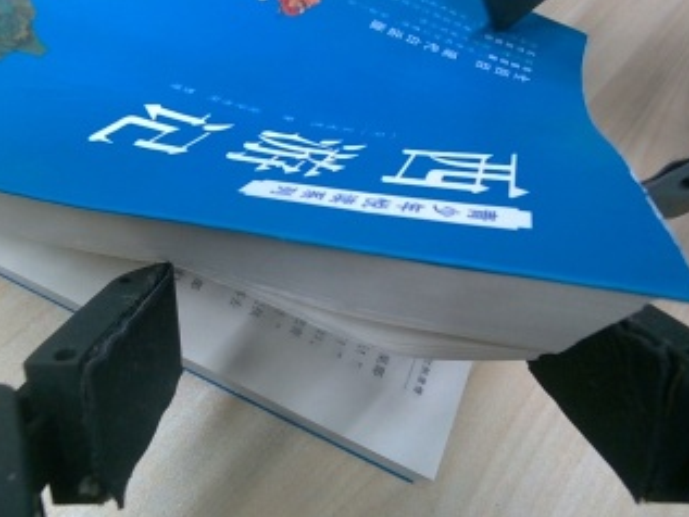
Q: How far from the camera would you say the raised page block at pixel (305, 276) is (cm)?
A: 7.5 cm
Q: How far from the camera would you say point (527, 422) is (cm)?
A: 15.8 cm
Q: How far from the camera would you say point (631, 107) is (cm)?
A: 22.0 cm
Q: How far from the camera would you say point (457, 420) is (cm)?
A: 15.4 cm
Q: How far from the camera would you say point (646, 363) is (cm)?
A: 6.7 cm
Q: How far from the camera would you say point (240, 344) is (cm)?
A: 15.1 cm
